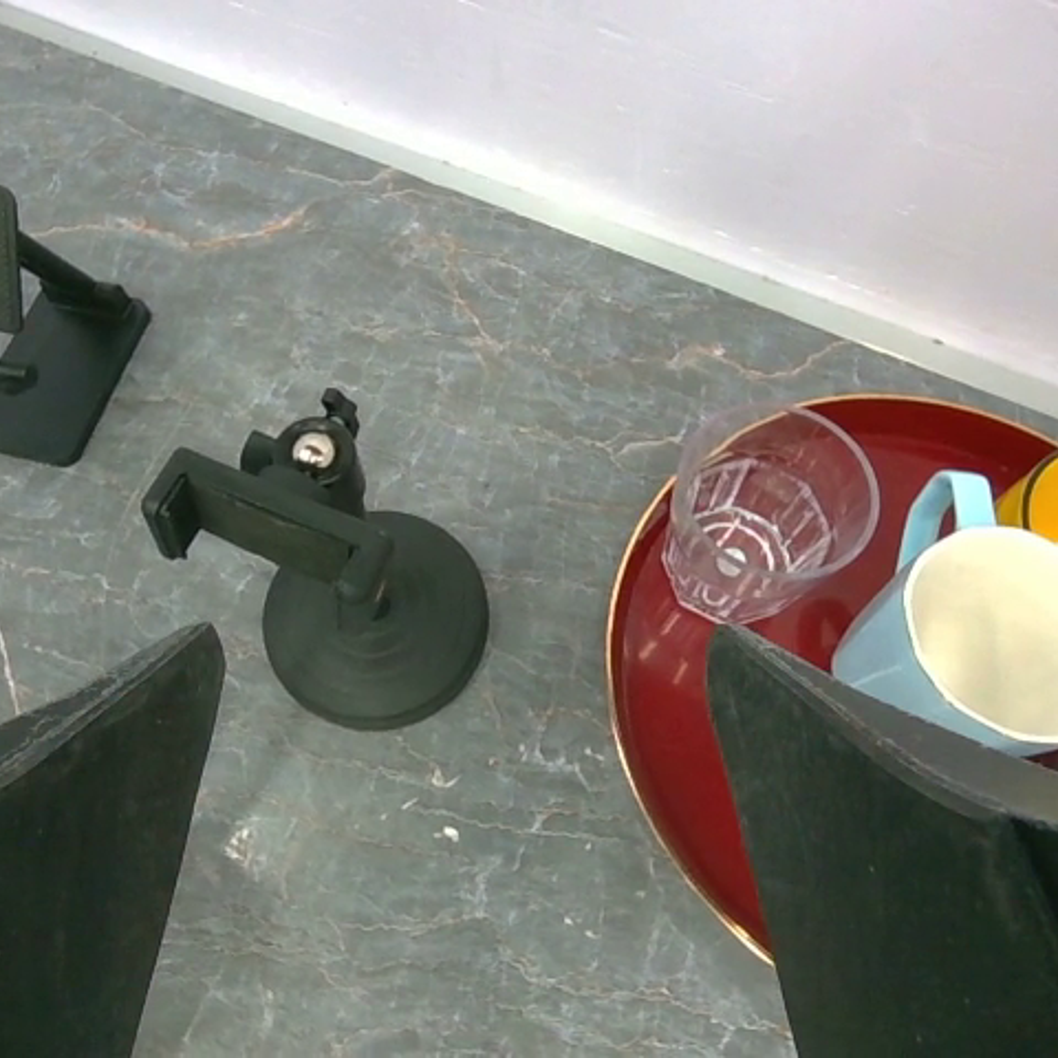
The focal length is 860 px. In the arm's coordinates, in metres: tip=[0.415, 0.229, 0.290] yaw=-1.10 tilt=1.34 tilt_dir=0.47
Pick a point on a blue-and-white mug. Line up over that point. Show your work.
Blue-and-white mug: pixel (997, 638)
Spot straight below the gripper: (476, 848)
Gap right in the picture ≈ 0.193 m
Gap up in the picture ≈ 0.057 m
Picture right, in the arm's axes = (cos(yaw), sin(yaw)) = (cos(-1.10), sin(-1.10)) = (0.454, -0.891)
Picture up, in the arm's axes = (-sin(yaw), cos(yaw)) = (0.891, 0.454)
Move = gap right × picture right + gap up × picture up = 0.193 × (0.454, -0.891) + 0.057 × (0.891, 0.454) = (0.138, -0.146) m
Target = tip + move = (0.415, 0.229) + (0.138, -0.146) = (0.553, 0.083) m
Distance to move = √(0.138² + (-0.146)²) = 0.201 m
Lined up before moving (within 0.02 m)? 0.201 ≥ 0.02, so no
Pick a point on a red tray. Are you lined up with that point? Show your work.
Red tray: pixel (909, 435)
Spot straight below the gripper: (476, 848)
Gap right in the picture ≈ 0.237 m
Gap up in the picture ≈ 0.206 m
Picture right, in the arm's axes = (cos(yaw), sin(yaw)) = (cos(-1.10), sin(-1.10)) = (0.454, -0.891)
Picture up, in the arm's axes = (-sin(yaw), cos(yaw)) = (0.891, 0.454)
Move = gap right × picture right + gap up × picture up = 0.237 × (0.454, -0.891) + 0.206 × (0.891, 0.454) = (0.291, -0.118) m
Target = tip + move = (0.415, 0.229) + (0.291, -0.118) = (0.706, 0.111) m
Distance to move = √(0.291² + (-0.118)²) = 0.314 m
Lined up (within 0.02 m)? 0.314 ≥ 0.02, so no
